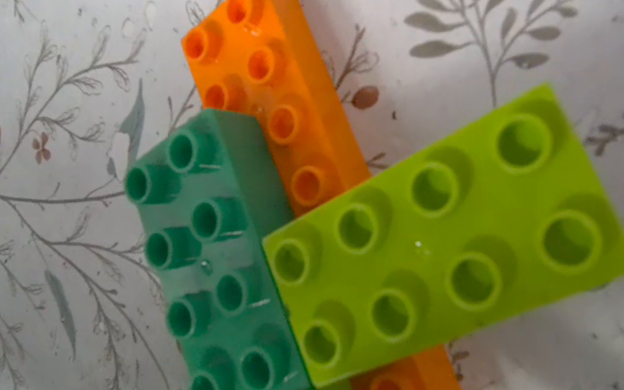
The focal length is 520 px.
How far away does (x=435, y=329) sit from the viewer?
0.094 m

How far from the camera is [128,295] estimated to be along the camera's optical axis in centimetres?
19.0

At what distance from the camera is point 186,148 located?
0.122m

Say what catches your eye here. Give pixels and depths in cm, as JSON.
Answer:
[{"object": "orange brick", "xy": [272, 59], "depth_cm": 12.9}]

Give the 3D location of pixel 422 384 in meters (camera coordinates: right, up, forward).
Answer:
(0.024, -0.038, 0.113)

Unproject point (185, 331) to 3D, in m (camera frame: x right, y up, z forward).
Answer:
(-0.030, -0.030, 0.122)

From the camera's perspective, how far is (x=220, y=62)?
5.49 inches

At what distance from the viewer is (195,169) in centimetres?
11.8

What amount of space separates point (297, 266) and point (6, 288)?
0.593 feet

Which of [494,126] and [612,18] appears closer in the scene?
[494,126]

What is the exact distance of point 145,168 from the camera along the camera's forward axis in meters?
0.123

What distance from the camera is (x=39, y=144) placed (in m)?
0.215

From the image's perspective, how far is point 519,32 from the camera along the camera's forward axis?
124 mm

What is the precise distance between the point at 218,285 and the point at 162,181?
0.028 m

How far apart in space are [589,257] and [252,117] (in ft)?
0.268

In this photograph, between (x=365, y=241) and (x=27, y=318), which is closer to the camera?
(x=365, y=241)

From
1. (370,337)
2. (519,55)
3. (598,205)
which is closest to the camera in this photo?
(598,205)

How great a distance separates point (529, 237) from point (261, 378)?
0.206ft
